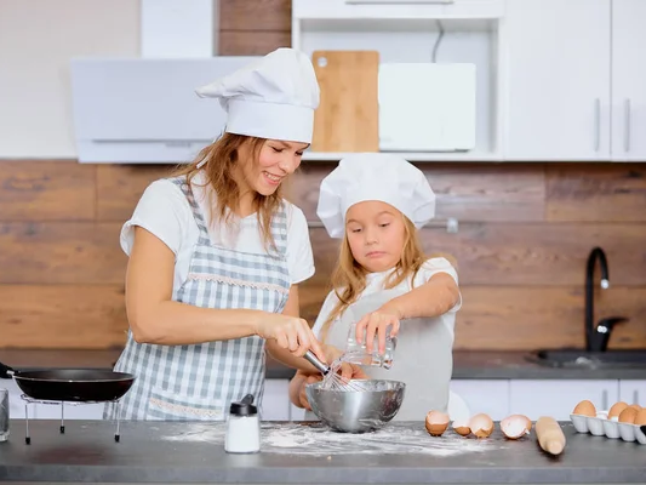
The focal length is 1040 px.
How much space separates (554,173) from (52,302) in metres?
1.79

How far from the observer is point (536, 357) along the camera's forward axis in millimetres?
3389

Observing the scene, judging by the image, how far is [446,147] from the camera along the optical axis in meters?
3.38

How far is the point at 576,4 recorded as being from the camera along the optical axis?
3243mm

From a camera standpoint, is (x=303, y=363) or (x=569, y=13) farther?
(x=569, y=13)

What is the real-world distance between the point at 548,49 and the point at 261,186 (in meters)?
1.45

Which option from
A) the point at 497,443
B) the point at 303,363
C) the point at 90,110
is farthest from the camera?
the point at 90,110

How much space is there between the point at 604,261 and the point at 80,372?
2071 mm

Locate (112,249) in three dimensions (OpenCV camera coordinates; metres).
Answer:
(-0.73, 0.02, 3.60)

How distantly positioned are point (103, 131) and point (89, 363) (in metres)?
0.72

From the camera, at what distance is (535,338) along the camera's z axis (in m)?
3.61

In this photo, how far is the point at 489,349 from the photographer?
360 cm

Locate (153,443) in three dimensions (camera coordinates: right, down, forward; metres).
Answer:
(-0.30, 0.36, 1.86)

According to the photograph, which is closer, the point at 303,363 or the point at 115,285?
the point at 303,363

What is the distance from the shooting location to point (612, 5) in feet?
10.7

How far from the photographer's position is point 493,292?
11.8 ft

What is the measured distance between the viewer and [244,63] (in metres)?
3.14

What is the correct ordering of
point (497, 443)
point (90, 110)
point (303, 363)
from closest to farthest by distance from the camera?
point (497, 443)
point (303, 363)
point (90, 110)

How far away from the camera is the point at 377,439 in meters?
1.89

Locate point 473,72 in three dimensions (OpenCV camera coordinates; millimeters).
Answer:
(496, -562, 3429)

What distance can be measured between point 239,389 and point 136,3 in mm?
1743

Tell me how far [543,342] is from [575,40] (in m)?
1.04

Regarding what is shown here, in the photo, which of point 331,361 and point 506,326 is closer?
point 331,361
